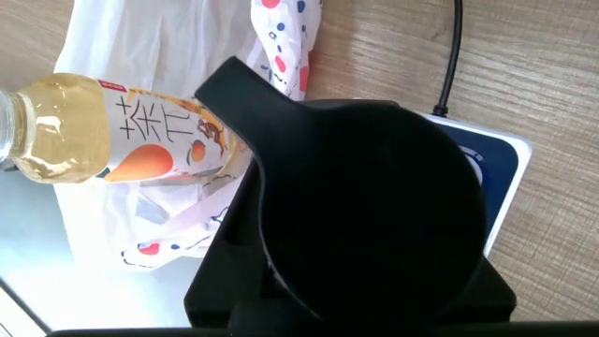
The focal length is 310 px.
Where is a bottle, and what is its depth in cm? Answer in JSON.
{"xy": [88, 127], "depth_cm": 17.0}
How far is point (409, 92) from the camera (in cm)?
22.6
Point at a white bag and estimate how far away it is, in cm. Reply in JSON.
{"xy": [151, 45], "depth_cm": 31.3}
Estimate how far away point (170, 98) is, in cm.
23.0
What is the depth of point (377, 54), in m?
0.24
